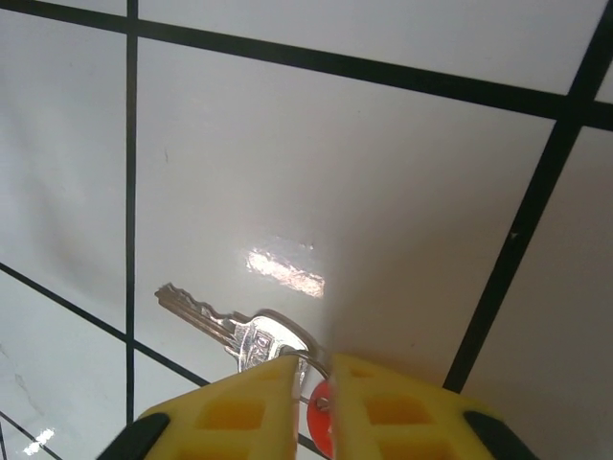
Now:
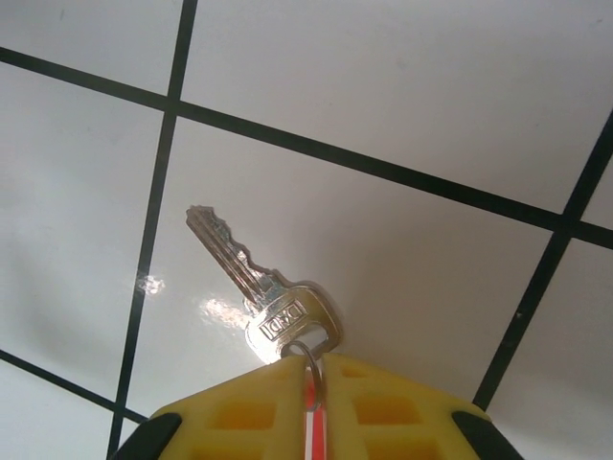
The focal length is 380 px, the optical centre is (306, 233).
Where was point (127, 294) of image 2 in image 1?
[121, 229]
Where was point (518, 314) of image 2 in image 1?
[513, 234]
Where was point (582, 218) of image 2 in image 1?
[598, 98]
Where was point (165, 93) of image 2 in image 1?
[124, 13]
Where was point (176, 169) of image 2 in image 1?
[144, 94]
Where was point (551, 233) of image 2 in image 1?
[552, 123]
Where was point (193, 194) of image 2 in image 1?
[162, 119]
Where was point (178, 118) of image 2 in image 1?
[139, 39]
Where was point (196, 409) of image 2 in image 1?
on the gripper
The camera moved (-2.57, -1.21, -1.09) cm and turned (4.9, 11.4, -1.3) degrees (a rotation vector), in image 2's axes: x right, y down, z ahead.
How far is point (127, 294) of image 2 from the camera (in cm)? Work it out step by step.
Match in image 1: (121, 229)
Lens distortion: small
Corrected for the turn = (121, 229) rotated by (-4.9, -11.4, 1.3) degrees = (15, 258)
Parallax in x = 15 - 127 = -112 px
Pixels from centre = 15 - 306 = -291 px
Depth = (focal length × move right - pixels from centre × move ahead) / parallax = (380 × (-2.57) - (-291) × (-1.09)) / (-112) = (-976.6 - 317.19) / (-112) = -1293.79 / (-112) = 11.6 cm
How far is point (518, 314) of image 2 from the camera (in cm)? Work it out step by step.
Match in image 1: (513, 234)
Lens distortion: small
Corrected for the turn = (513, 234) rotated by (-4.9, -11.4, 1.3) degrees = (424, 269)
Parallax in x = 424 - 518 = -94 px
Pixels from centre = 424 - 306 = 118 px
Depth = (focal length × move right - pixels from centre × move ahead) / parallax = (380 × (-2.57) - 118 × (-1.09)) / (-94) = (-976.6 - (-128.62)) / (-94) = -847.98 / (-94) = 9.0 cm
